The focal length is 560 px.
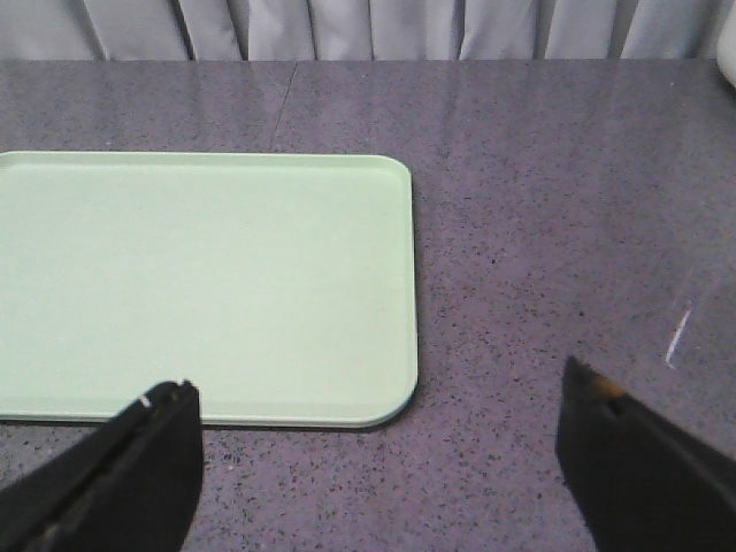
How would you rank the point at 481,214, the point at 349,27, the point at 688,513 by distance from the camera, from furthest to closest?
the point at 349,27 > the point at 481,214 > the point at 688,513

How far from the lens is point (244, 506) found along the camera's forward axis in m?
0.272

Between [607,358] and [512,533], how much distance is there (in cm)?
12.5

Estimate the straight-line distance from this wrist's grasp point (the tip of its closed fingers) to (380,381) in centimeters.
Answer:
20.7

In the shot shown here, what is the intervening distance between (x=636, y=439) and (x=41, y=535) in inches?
3.17

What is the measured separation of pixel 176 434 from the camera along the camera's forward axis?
104 mm

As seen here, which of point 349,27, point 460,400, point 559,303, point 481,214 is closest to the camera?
point 460,400

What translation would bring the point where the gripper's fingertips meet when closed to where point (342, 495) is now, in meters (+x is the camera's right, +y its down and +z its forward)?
(-0.014, 0.080, 0.159)

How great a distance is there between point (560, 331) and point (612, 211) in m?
0.143

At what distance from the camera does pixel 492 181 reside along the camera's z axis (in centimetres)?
47.6

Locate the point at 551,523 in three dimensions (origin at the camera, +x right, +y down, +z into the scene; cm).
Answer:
(8.6, 12.1, 26.4)

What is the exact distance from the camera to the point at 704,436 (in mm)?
295

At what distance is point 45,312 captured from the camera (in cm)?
36.2

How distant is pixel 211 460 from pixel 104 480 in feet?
0.739

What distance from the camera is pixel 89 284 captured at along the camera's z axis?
38.1 centimetres

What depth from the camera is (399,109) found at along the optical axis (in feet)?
1.891

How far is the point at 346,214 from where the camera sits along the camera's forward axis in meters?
0.437

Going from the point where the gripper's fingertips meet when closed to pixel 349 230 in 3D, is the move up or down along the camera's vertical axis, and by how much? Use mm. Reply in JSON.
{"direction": "up", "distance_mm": 56}

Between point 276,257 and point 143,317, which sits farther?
point 276,257

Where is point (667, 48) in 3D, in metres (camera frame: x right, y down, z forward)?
(0.346, -0.244, 0.653)

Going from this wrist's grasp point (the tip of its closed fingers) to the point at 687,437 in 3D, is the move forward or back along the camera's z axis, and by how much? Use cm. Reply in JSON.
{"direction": "back", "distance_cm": 2.9}

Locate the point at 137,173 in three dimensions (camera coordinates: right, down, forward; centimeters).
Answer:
(-19.2, -7.6, 48.3)

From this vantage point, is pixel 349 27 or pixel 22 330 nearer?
pixel 22 330

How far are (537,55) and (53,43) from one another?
1.879 ft

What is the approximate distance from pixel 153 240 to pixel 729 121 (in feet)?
1.744

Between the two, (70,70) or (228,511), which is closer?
(228,511)

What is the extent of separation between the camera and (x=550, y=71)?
636mm
